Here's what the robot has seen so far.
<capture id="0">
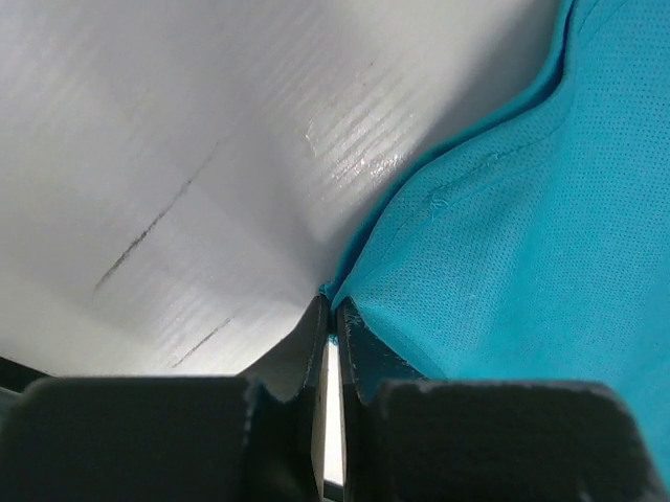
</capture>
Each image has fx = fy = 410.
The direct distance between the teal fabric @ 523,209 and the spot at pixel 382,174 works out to 46 mm.
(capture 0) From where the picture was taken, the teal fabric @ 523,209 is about 129 mm away.
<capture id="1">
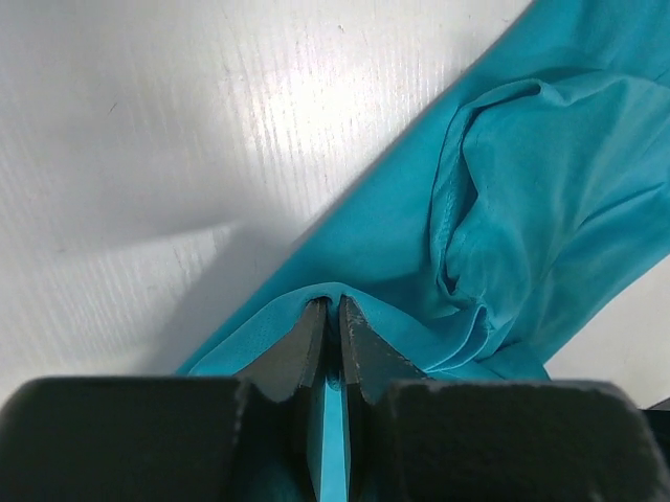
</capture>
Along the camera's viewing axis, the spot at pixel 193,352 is 204 mm out.
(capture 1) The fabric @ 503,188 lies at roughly 212 mm from the camera.
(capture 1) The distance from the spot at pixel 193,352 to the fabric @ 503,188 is 177 mm.
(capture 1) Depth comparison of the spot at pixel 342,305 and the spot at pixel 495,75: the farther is the spot at pixel 495,75.
